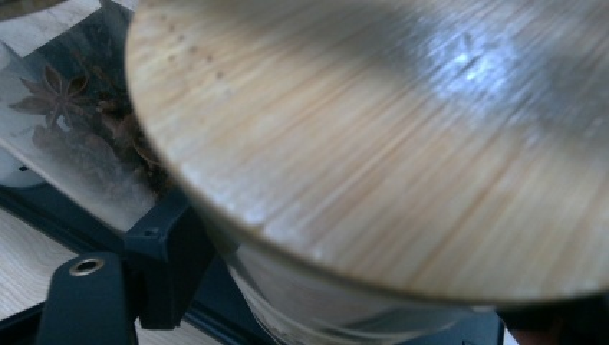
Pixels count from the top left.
[request] Need depth of point (230,281) from the camera. Answer in centimetres. Format: JSON
[reply] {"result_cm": 17.3}
[request] In this image, which is closer: point (216,306) or point (52,199)? Format: JSON
[reply] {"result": "point (216,306)"}
[request] Estimate the distance from the camera to point (43,207). Answer in centimetres. Format: JSON
[reply] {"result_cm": 19.2}
